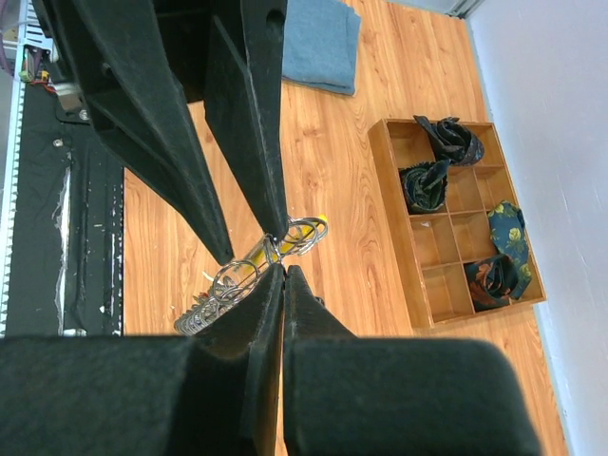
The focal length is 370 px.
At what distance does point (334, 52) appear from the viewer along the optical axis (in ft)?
2.127

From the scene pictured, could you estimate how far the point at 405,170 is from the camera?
60.6 cm

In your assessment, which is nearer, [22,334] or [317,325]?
[317,325]

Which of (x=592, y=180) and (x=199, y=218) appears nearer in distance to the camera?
(x=199, y=218)

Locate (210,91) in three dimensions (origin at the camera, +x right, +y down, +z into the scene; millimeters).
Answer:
(-39, -58, 159)

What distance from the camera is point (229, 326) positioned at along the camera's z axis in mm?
85

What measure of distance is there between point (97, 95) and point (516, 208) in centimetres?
69.0

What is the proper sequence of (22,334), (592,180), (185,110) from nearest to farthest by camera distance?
(185,110) → (22,334) → (592,180)

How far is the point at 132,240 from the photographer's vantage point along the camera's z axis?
1.565ft

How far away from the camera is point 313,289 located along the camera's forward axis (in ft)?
1.802

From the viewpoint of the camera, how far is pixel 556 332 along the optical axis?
0.683 metres

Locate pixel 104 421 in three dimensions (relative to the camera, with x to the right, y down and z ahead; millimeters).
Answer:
(-16, 16, 29)

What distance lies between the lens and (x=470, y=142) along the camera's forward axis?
62.6 centimetres

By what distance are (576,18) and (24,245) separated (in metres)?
0.930

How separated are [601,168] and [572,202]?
72 millimetres

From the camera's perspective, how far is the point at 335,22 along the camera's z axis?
2.214 feet

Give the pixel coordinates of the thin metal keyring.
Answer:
(302,235)

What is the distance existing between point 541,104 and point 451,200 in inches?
10.54
